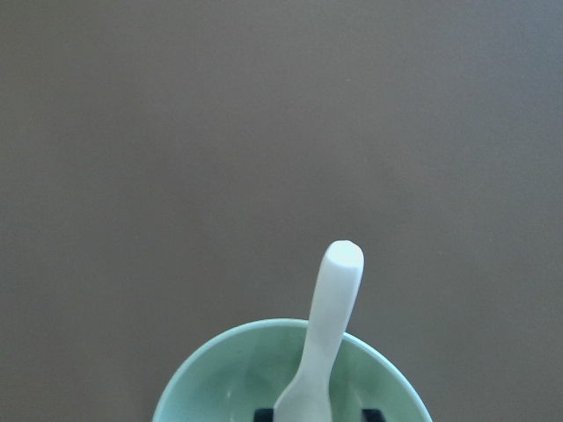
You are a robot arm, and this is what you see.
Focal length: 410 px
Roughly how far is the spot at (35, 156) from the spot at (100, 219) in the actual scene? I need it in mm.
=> 66 millimetres
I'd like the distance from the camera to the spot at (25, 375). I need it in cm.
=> 26.7 centimetres
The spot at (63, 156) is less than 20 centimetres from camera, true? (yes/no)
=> No
